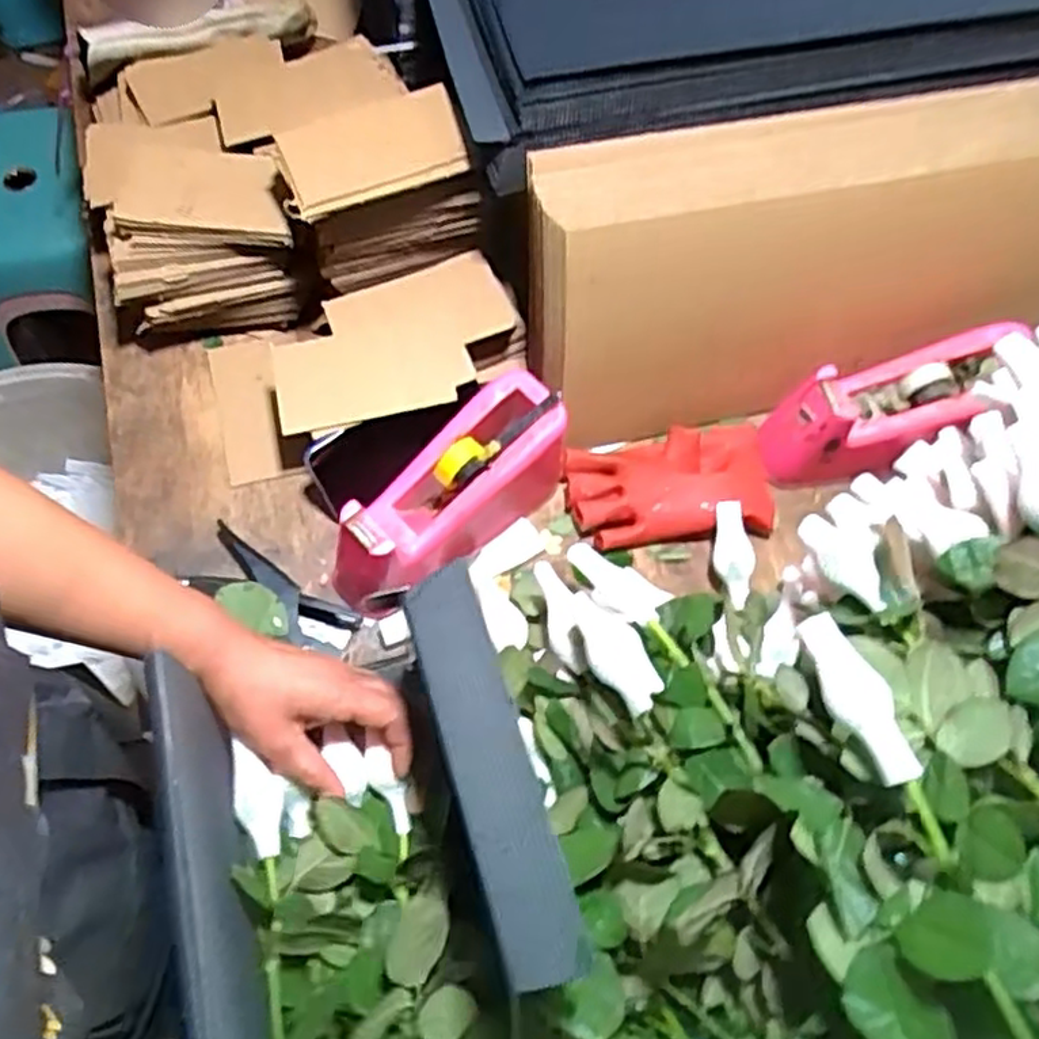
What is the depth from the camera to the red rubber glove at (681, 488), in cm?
69.9
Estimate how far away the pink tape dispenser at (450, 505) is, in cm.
65.6
